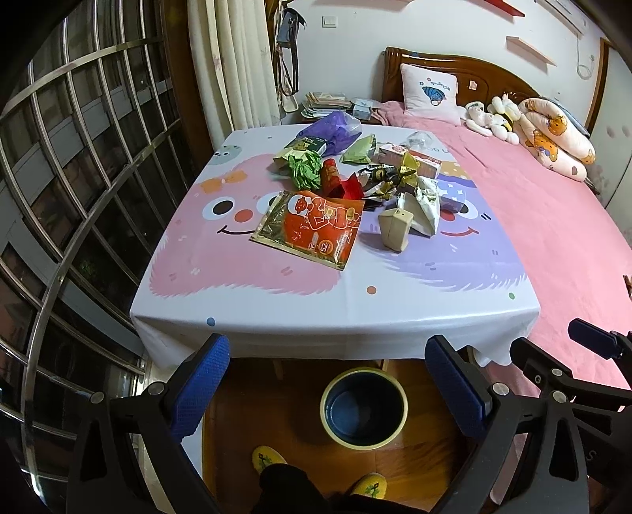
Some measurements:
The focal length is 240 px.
depth reading for the crumpled white paper bag (cm) = 36.0
point (219,227) range from camera (cm) = 40.9
tablecloth position in the image = (245,277)
